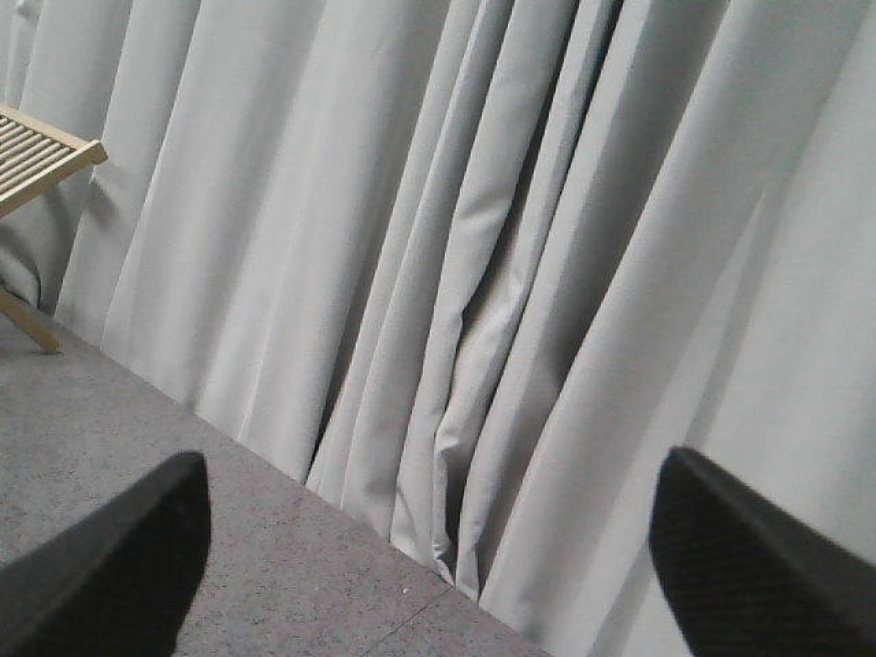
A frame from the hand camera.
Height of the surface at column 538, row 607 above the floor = 1 inch
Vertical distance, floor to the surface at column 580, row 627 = 1 inch
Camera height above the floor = 15 inches
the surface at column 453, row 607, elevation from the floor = 0 inches
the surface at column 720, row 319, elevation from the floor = 13 inches
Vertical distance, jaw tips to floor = 12 inches
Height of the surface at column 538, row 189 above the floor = 15 inches
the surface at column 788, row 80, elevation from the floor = 20 inches
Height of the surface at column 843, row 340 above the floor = 14 inches
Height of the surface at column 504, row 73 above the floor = 18 inches
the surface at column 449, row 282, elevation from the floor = 11 inches
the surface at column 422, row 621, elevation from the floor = 0 inches
